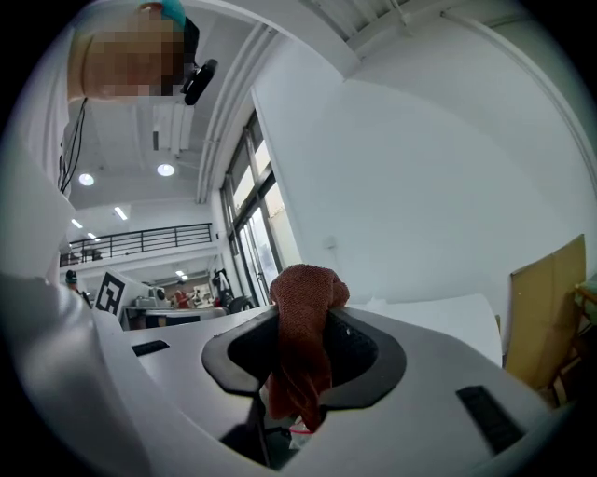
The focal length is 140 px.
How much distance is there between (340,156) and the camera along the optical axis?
0.92 m

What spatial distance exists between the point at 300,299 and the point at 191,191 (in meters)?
6.63

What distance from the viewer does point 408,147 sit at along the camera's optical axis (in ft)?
1.97

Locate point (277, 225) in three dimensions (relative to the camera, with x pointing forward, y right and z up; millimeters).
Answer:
(2252, -458, 196)

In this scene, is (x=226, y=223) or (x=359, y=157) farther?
(x=226, y=223)

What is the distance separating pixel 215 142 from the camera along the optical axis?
3.04 meters

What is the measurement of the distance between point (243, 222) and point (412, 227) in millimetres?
3301

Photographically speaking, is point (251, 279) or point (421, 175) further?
point (251, 279)

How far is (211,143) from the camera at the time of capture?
3.02 m

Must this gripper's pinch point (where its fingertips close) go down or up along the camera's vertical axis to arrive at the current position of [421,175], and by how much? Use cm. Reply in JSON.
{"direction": "up", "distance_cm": 38.4}

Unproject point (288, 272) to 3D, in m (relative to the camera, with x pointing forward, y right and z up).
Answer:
(0.104, -0.013, -0.026)

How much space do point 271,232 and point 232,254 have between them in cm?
272.8

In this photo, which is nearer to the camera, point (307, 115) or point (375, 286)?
point (375, 286)

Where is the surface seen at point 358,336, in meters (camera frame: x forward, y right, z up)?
(0.065, 0.029, -0.054)

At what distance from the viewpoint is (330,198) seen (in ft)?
3.42

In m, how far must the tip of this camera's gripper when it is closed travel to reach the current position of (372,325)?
0.06

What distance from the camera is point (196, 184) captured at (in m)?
4.63

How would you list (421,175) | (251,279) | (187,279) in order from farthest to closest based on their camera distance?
(187,279) > (251,279) > (421,175)

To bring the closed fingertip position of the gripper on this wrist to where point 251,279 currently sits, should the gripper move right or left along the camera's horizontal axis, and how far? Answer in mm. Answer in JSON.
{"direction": "left", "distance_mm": 1378}

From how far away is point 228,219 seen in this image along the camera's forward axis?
14.061 ft

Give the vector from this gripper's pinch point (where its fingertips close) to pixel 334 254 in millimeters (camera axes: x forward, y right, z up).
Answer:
(981, 233, -80)

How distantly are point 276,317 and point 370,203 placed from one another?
0.90 m

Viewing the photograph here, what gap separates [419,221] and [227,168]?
5036 millimetres

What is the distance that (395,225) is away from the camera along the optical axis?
2.396ft

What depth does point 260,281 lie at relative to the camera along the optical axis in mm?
2856

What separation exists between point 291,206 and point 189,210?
18.325ft

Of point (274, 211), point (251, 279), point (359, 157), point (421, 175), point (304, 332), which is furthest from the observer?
point (251, 279)
